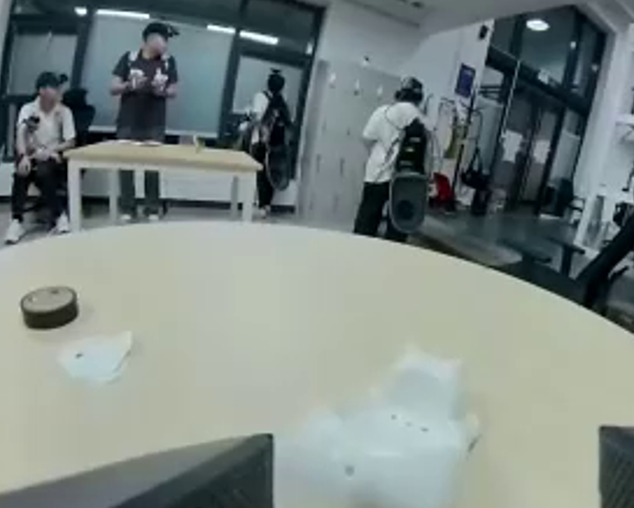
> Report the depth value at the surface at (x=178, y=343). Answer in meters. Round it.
It's roughly 0.36 meters from the lens.
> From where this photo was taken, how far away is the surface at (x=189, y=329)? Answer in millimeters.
Estimated at 391 millimeters.
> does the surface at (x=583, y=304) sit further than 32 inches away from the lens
yes
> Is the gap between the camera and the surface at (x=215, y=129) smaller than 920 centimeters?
yes
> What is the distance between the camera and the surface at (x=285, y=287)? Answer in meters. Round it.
The camera is 0.52 meters from the surface at (x=285, y=287).
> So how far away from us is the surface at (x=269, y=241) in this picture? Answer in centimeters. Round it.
It's about 71 centimeters away.
